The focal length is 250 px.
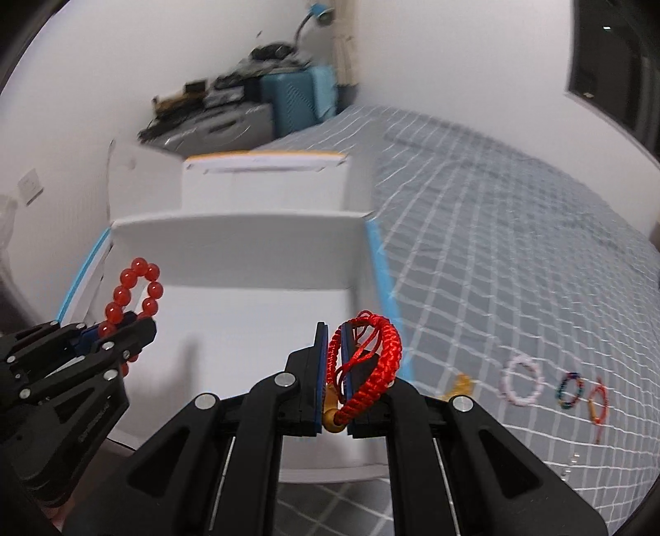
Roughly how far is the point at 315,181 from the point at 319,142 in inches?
15.25

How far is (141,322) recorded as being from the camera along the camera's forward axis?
125 mm

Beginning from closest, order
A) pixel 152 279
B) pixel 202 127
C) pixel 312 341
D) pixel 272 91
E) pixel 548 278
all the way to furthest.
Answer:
1. pixel 152 279
2. pixel 312 341
3. pixel 548 278
4. pixel 202 127
5. pixel 272 91

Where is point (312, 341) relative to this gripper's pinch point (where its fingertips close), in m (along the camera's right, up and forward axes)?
(-0.030, -0.048, 0.156)

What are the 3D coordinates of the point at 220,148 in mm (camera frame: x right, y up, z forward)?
(-363, 376, 672)

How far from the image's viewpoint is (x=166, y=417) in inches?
7.73

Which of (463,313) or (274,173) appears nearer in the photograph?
(463,313)

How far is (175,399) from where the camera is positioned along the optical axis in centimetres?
21.3

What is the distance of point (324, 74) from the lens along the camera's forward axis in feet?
2.80

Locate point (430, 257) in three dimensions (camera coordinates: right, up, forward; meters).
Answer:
(0.152, 0.018, 0.398)

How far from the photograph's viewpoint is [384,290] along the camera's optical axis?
196 mm

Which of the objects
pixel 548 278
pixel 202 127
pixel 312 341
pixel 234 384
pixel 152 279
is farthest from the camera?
pixel 202 127

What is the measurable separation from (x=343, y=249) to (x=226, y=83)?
0.87 m

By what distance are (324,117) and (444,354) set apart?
1.06 metres

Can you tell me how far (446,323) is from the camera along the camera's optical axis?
30.5 cm

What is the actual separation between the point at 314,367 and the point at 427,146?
903 mm

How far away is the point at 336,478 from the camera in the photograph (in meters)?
0.10

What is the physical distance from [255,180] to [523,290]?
1.752 ft

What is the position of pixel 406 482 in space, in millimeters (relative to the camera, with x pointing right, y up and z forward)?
(15, -47, 40)

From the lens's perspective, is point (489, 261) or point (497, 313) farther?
point (489, 261)

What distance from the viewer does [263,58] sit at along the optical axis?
71.6 cm

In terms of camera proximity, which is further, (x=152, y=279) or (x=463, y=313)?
(x=463, y=313)

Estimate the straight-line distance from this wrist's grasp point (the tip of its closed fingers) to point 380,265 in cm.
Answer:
10.0

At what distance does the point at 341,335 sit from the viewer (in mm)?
109

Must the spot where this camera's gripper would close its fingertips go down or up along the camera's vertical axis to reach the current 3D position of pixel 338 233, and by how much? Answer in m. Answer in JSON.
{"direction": "up", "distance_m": 0.074}

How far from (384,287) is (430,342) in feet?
0.45

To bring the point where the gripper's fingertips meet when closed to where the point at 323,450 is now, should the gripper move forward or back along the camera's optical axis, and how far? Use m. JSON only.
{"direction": "forward", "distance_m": 0.071}
